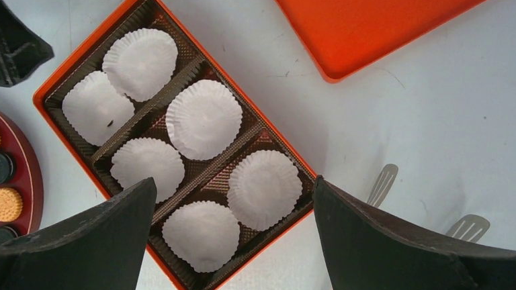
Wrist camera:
Q: Would shifting the gripper to the right, as the camera sees it, shrink its sideways misalignment with the tan cookie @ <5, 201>?
A: No.
Q: If the gripper visits the tan cookie and then comes home, is the outward part of the trip rightward as seen from the wrist camera?
A: No.
Q: If the camera pans right, will the orange box @ <142, 13> drift toward the middle of the frame?
A: No.
